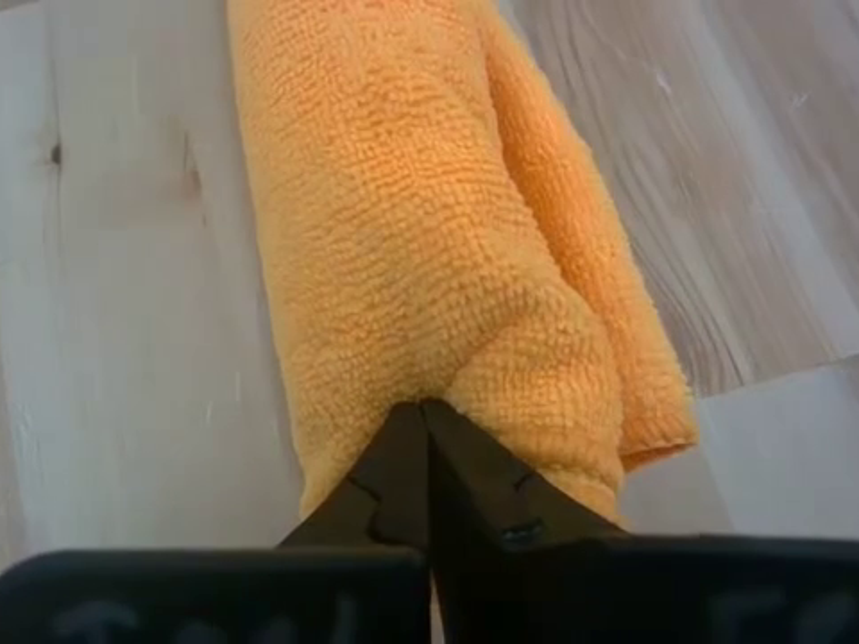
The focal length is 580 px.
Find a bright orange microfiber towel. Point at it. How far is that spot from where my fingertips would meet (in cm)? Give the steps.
Where the fingertips would meet: at (414, 424), depth: about 10.9 cm
Bright orange microfiber towel: at (453, 283), depth: about 9.8 cm
Ahead = object depth - fingertip depth = 9.8 - 10.9 = -1.1 cm
Right of the fingertips: about 0.6 cm
Down from the fingertips: about -2.6 cm
Total distance = sqrt(ahead^2 + right^2 + down^2) = sqrt((-1.1)^2 + 0.6^2 + (-2.6)^2) = 2.9 cm
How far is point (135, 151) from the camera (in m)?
0.138
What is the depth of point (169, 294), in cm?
12.9
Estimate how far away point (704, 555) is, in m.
0.035
